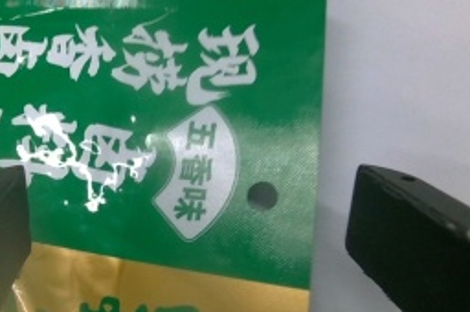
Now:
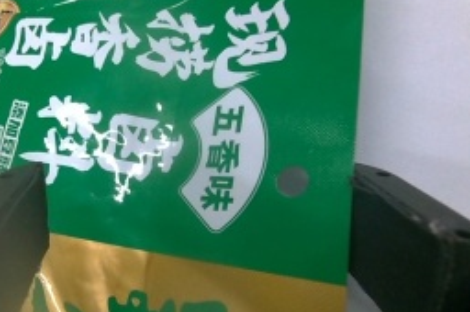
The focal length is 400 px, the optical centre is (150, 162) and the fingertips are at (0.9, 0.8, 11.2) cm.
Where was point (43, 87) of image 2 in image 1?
[17, 95]
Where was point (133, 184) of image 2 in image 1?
[107, 193]
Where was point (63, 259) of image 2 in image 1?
[35, 266]
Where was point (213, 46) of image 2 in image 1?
[187, 64]
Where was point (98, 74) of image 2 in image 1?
[74, 85]
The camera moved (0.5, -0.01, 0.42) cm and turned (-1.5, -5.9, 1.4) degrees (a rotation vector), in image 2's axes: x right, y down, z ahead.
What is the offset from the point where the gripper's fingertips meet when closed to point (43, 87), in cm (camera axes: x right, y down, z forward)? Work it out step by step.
Match in image 1: (17, 95)
Lens distortion: small
Corrected for the turn = (17, 95) rotated by (1.5, 5.9, -1.4) degrees = (59, 89)
Parallax in x = 59 - 43 = 16 px
Pixels from centre = 59 - 150 = -91 px
Depth = (focal length × move right - pixels from centre × move ahead) / parallax = (400 × 0.5 - (-91) × 0.42) / 16 = (200 - (-38.22)) / 16 = 238.22 / 16 = 14.9 cm
Right of the camera = (x - centre x) × depth / focal length = (43 - 150) × 14.9 / 400 = -4.0 cm
Down from the camera = (y - centre y) × depth / focal length = (87 - 162) × 14.9 / 400 = -2.8 cm
Offset = (right, down, depth) - fingertips = (-4.0, -2.8, 14.9) - (0.9, 0.8, 11.2) = (-4.9, -3.6, 3.7) cm
If I closed now, would that point be between the fingertips? no
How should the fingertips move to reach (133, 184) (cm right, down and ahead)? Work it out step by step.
Match in image 1: (107, 193)
Lens distortion: small
Corrected for the turn = (107, 193) rotated by (1.5, 5.9, -1.4) degrees = (149, 183)
Parallax in x = 149 - 133 = 16 px
Pixels from centre = 149 - 150 = -1 px
Depth = (focal length × move right - pixels from centre × move ahead) / parallax = (400 × 0.5 - (-1) × 0.42) / 16 = (200 - (-0.42)) / 16 = 200.42 / 16 = 12.5 cm
Right of the camera = (x - centre x) × depth / focal length = (133 - 150) × 12.5 / 400 = -0.5 cm
Down from the camera = (y - centre y) × depth / focal length = (184 - 162) × 12.5 / 400 = 0.7 cm
Offset = (right, down, depth) - fingertips = (-0.5, 0.7, 12.5) - (0.9, 0.8, 11.2) = (-1.4, -0.1, 1.3) cm
If I closed now, would that point be between the fingertips? maybe
